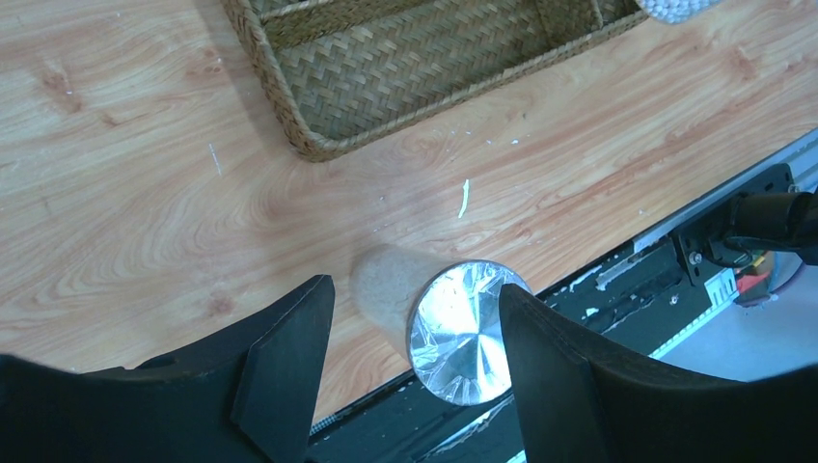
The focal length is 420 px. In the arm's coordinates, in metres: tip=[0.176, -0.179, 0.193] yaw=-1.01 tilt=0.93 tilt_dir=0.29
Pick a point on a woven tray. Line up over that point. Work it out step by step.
Woven tray: pixel (368, 63)
Spot straight below the gripper: (335, 259)
Error right in the picture: about 0.020 m
Error up in the picture: about 0.153 m
Picture right, in the arm's axes = (cos(yaw), sin(yaw)) = (cos(-1.01), sin(-1.01)) = (0.532, -0.847)
Picture up, in the arm's axes = (-sin(yaw), cos(yaw)) = (0.847, 0.532)
Move = error right * picture right + error up * picture up = 0.020 * (0.532, -0.847) + 0.153 * (0.847, 0.532) = (0.140, 0.064) m
Goal = tip + move = (0.176, -0.179) + (0.140, 0.064) = (0.316, -0.115) m
Distance to move = sqrt(0.140^2 + 0.064^2) = 0.154 m
Lined up before the move (within 0.02 m)? 0.154 >= 0.02, so no
